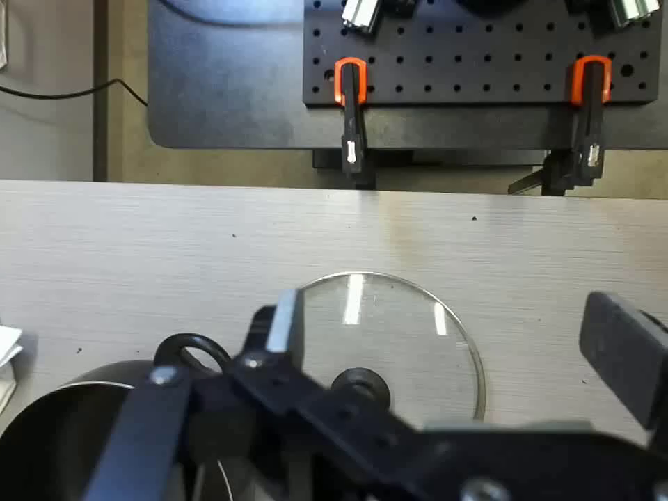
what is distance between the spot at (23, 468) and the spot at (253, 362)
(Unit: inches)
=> 20.6in
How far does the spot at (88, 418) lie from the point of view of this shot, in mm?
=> 571mm
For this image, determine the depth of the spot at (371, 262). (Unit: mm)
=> 528mm
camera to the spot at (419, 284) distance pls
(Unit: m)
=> 0.520m
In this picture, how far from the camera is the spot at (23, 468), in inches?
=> 20.0in
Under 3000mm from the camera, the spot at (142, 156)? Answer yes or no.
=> yes
